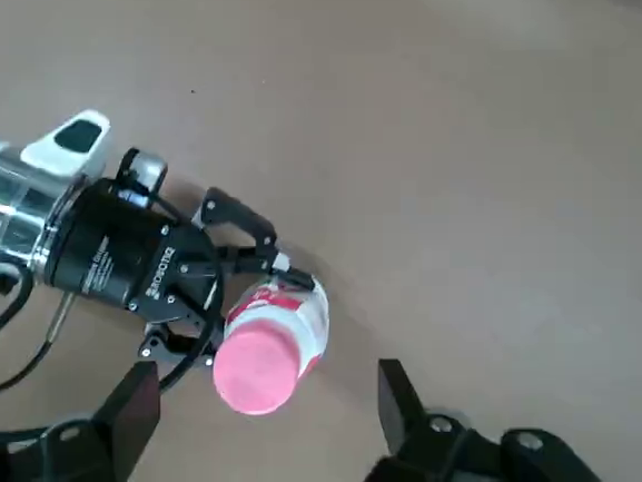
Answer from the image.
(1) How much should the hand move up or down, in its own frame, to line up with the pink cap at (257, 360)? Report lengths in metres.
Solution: It's 0.028 metres down.
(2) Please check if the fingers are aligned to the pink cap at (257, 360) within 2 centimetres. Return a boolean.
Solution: false
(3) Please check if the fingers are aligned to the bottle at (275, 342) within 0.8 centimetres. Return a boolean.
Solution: false
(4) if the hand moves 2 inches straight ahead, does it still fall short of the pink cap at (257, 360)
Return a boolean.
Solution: true
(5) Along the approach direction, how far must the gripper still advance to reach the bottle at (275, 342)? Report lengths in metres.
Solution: Something like 0.068 metres.
